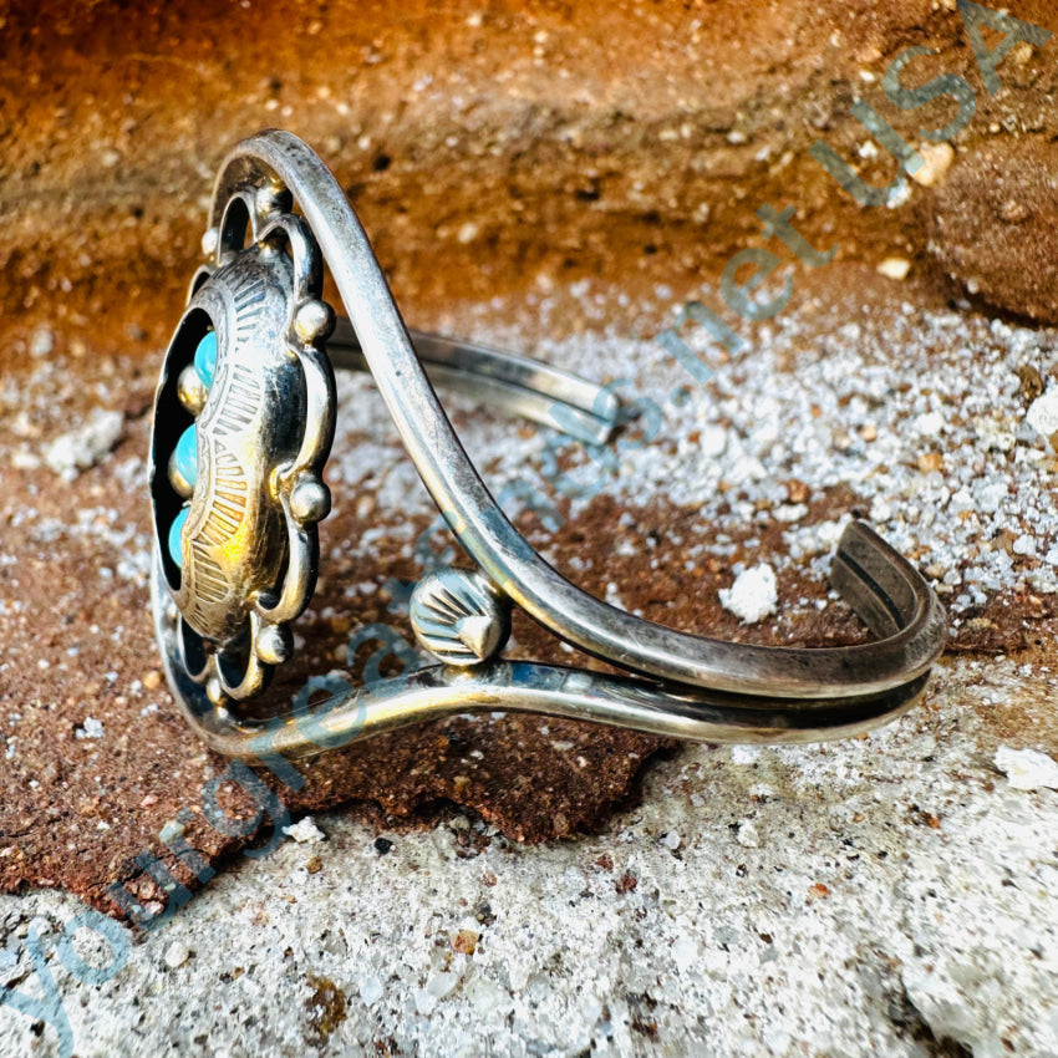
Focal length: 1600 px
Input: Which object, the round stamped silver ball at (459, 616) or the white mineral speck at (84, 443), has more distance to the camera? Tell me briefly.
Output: My answer is the white mineral speck.
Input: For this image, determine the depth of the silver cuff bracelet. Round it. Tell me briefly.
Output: Depth: 10 centimetres.
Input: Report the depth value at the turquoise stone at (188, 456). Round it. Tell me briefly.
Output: 11 centimetres from the camera.
